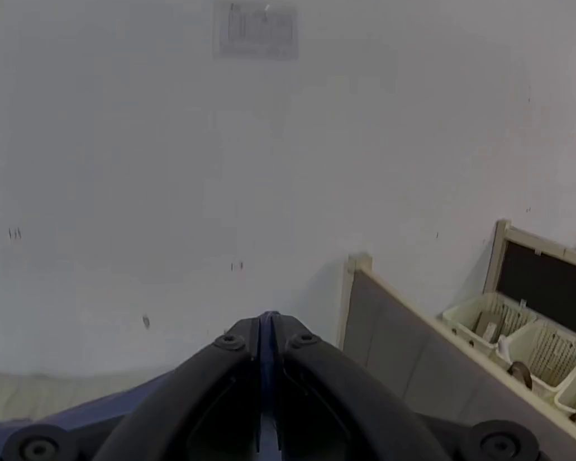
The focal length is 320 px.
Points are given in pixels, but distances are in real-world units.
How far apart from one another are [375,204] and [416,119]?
32.6cm

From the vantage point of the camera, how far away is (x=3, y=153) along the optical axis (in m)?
0.55

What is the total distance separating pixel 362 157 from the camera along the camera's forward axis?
93.9cm

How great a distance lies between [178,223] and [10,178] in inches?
18.11

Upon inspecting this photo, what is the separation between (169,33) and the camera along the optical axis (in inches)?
24.76

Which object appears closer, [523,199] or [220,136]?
[220,136]

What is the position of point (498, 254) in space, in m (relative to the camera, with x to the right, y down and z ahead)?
(0.947, 0.139, 1.240)

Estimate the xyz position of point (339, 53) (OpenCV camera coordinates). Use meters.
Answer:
(0.155, -0.505, 0.812)

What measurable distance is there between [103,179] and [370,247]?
0.83 metres

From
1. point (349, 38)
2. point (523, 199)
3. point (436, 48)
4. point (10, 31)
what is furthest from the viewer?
point (523, 199)

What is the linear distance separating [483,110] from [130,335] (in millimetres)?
1506

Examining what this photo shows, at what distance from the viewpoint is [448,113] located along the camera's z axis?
1.02 meters

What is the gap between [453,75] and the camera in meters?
0.98

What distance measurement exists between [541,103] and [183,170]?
70.33 inches

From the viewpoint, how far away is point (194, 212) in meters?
0.79

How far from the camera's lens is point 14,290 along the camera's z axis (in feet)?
2.13

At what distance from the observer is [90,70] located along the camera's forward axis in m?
0.58

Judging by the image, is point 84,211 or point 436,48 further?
point 436,48

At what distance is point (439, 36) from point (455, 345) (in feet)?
3.31

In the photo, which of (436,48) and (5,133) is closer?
(5,133)

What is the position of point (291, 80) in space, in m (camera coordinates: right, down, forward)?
(0.013, -0.401, 0.788)

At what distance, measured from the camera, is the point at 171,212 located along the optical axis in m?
0.77

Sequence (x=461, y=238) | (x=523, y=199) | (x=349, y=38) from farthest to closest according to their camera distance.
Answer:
(x=523, y=199)
(x=461, y=238)
(x=349, y=38)
